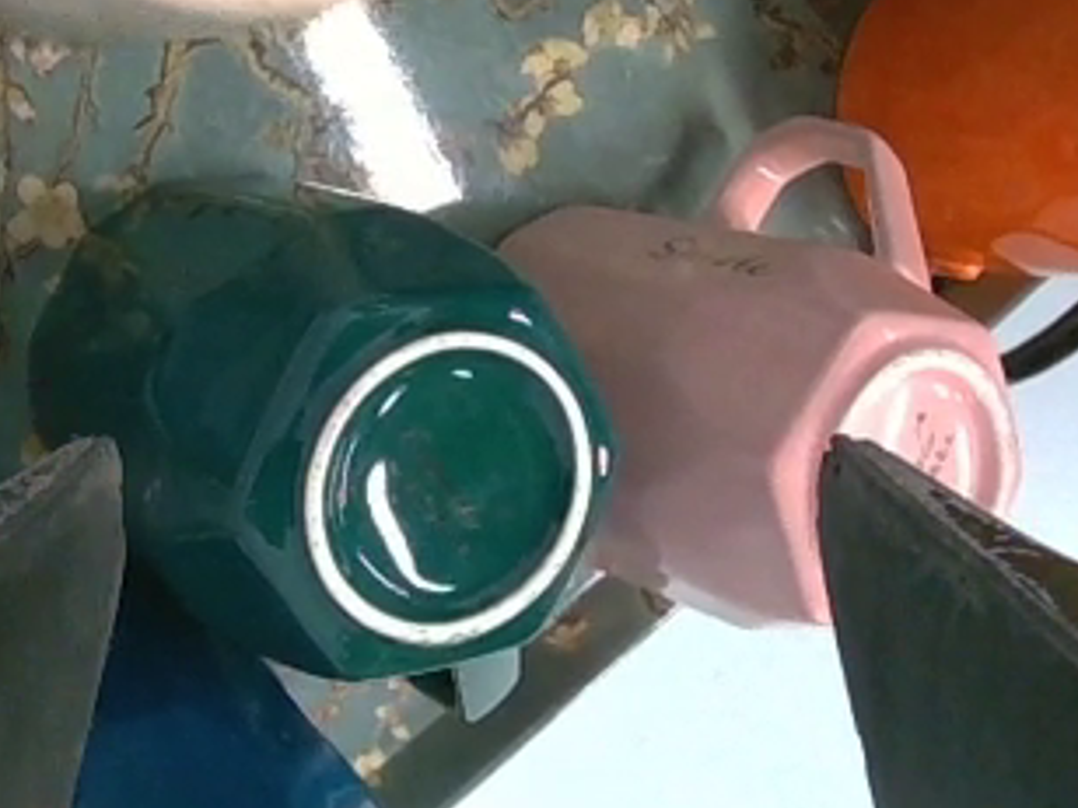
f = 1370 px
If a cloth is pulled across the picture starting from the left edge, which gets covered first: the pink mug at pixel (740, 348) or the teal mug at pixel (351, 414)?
the teal mug
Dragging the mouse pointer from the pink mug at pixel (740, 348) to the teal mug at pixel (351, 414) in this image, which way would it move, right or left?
left
